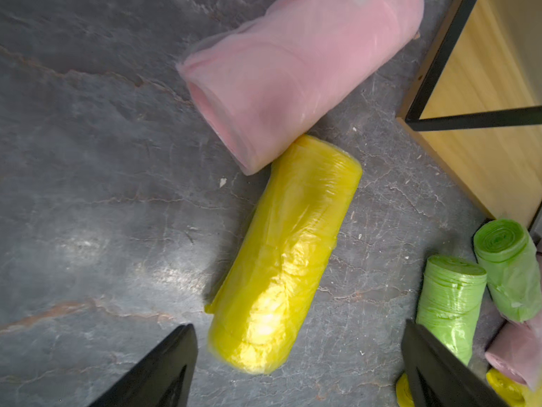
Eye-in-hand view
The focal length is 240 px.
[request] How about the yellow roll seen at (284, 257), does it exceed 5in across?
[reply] No.
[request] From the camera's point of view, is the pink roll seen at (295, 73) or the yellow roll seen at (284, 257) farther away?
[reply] yellow roll
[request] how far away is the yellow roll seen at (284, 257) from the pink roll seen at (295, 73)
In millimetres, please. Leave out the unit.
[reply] 88
